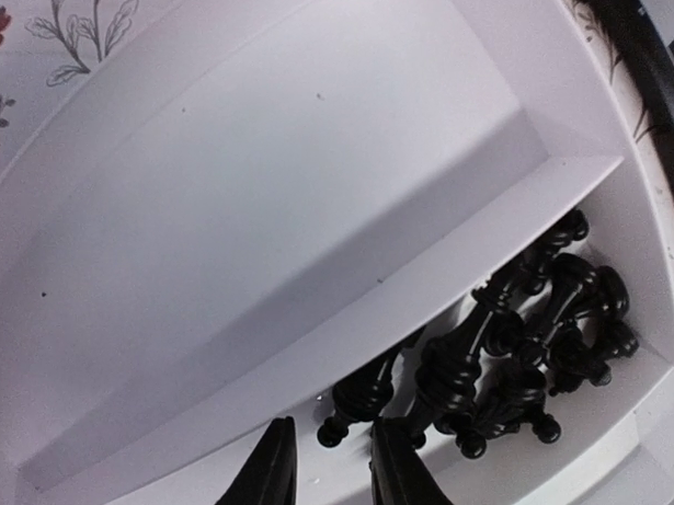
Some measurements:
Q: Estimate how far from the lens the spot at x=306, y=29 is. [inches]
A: 3.6 inches
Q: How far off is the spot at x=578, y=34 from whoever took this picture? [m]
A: 0.060 meters
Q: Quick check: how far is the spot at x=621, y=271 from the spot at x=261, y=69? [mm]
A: 126 millimeters
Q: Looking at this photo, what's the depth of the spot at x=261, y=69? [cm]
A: 9.2 centimeters
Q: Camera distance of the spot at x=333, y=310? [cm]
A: 10.6 centimeters
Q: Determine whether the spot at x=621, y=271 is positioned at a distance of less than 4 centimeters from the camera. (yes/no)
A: no
